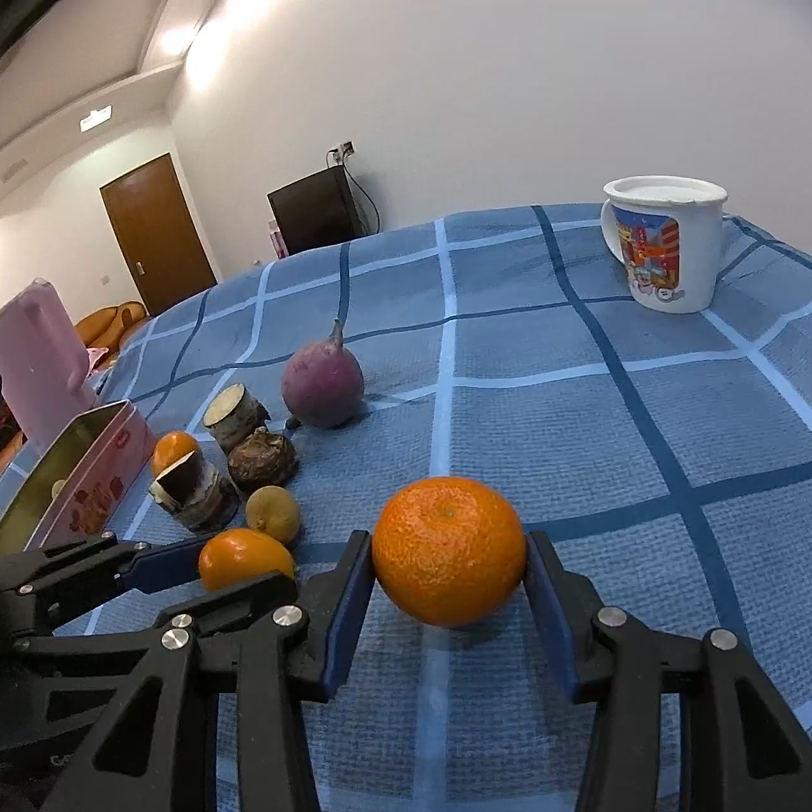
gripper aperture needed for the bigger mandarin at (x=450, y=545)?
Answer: 4.3 centimeters
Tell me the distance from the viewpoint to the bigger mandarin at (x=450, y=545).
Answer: 10.0 centimeters
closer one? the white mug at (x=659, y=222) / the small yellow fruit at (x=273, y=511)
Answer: the small yellow fruit
